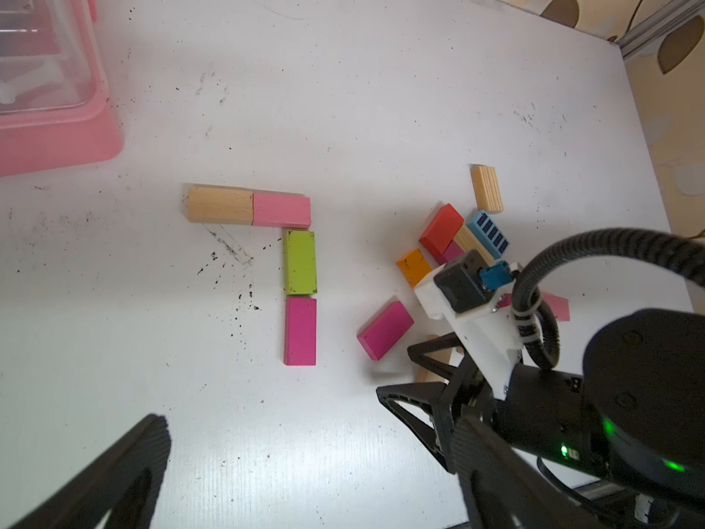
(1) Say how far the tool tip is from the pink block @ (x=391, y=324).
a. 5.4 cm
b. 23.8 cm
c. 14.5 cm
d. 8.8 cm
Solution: b. 23.8 cm
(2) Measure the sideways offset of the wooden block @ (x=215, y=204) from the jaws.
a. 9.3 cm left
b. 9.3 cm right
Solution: a. 9.3 cm left
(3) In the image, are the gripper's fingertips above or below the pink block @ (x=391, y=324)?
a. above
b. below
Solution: b. below
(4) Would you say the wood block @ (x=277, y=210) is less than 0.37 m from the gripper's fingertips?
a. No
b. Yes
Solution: b. Yes
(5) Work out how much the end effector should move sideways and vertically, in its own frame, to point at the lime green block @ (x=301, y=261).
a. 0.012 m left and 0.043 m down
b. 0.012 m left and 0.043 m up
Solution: a. 0.012 m left and 0.043 m down
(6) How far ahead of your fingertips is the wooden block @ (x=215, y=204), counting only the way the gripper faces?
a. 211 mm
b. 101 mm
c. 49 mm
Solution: a. 211 mm
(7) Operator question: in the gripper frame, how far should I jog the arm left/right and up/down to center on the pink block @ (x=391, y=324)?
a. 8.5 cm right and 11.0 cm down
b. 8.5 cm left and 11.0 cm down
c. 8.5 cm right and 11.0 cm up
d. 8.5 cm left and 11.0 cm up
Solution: a. 8.5 cm right and 11.0 cm down
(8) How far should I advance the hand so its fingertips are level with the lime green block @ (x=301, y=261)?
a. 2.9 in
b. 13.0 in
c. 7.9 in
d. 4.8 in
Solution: c. 7.9 in
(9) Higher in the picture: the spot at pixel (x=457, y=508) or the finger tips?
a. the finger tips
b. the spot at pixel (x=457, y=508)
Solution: a. the finger tips
